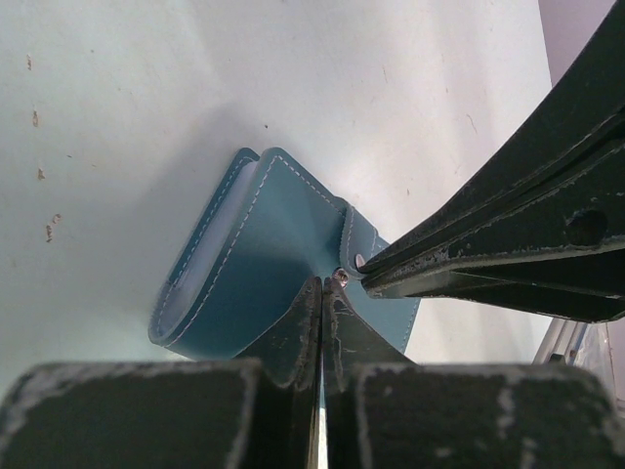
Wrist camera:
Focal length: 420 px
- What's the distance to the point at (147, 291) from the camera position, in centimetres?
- roughly 13.8 cm
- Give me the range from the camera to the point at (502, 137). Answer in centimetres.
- roughly 34.1 cm
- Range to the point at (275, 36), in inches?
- roughly 6.9 in
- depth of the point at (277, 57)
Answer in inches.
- roughly 6.9 in
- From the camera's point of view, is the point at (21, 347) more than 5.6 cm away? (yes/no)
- yes
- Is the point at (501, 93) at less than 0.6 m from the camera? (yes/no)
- yes
